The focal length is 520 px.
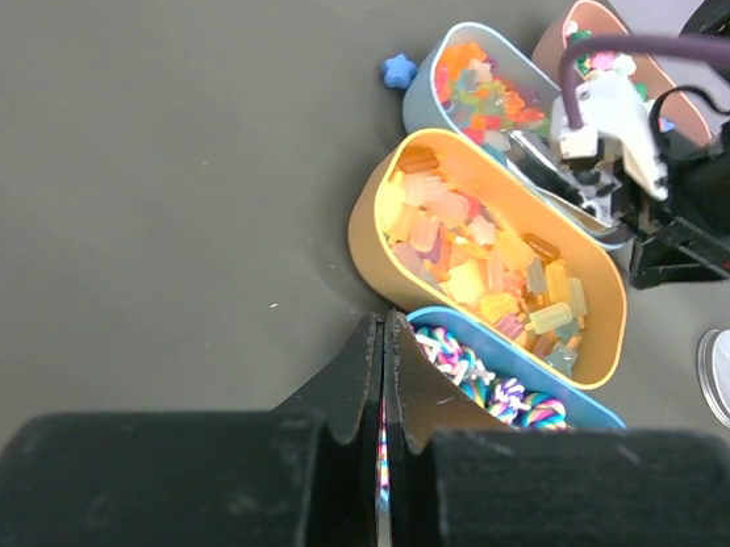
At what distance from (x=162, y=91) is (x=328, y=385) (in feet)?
0.78

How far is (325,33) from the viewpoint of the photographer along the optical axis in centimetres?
33.5

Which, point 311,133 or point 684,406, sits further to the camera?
point 684,406

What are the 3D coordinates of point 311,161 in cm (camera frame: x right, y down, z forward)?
(-3.2, -6.7, 30.4)

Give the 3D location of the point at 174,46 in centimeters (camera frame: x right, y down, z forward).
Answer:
(-10.6, -12.6, 28.3)

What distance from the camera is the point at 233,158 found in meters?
0.28

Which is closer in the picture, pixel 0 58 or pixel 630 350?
pixel 0 58

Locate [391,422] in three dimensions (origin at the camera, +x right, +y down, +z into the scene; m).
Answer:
(0.004, 0.021, 0.073)

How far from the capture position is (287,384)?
26.4 cm

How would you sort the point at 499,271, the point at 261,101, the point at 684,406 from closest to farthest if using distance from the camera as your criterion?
the point at 261,101 → the point at 499,271 → the point at 684,406

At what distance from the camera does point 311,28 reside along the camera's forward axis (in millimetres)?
330

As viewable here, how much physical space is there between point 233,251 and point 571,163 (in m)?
0.20

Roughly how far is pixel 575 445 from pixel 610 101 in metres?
0.31

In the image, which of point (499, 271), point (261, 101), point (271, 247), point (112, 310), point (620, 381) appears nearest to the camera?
point (112, 310)

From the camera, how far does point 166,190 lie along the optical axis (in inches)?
10.26

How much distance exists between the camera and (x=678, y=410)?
40.1cm

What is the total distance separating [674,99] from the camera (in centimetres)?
46.0

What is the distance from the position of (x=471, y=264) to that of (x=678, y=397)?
0.23 metres

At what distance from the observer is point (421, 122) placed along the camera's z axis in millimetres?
322

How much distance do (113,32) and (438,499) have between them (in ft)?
1.01

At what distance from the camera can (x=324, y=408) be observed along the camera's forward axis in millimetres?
81

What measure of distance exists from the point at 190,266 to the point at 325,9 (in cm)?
20.2
